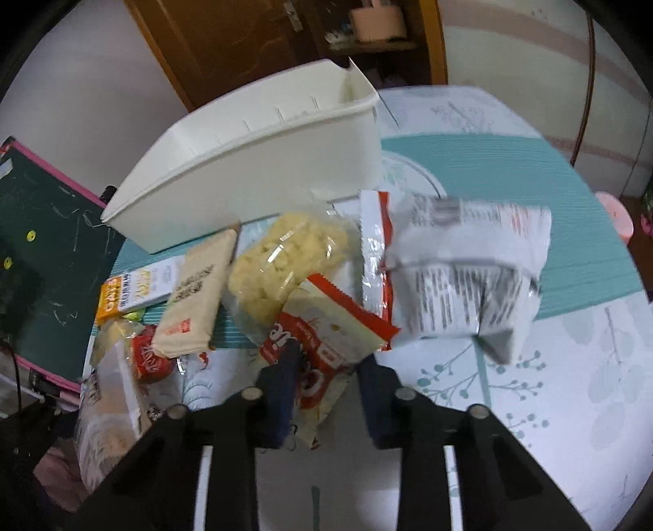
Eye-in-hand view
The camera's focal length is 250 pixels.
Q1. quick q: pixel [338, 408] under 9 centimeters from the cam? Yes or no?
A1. no

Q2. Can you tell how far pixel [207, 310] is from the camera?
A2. Looks like 14.9 centimeters.

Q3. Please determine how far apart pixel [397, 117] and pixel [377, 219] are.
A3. About 23.6 centimeters.

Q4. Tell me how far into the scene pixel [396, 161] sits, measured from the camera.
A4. Looks like 22.3 centimeters.

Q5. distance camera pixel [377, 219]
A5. Pixel [377, 219] sits about 14.1 centimeters away.

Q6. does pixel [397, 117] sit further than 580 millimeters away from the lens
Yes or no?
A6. no

